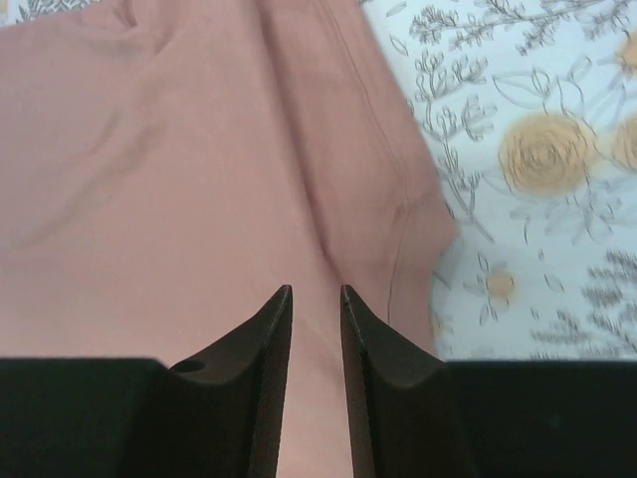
Operator: Please report the distance between the fingertips and the floral cloth located at <521, 89>.
Robot: ~5.5 inches
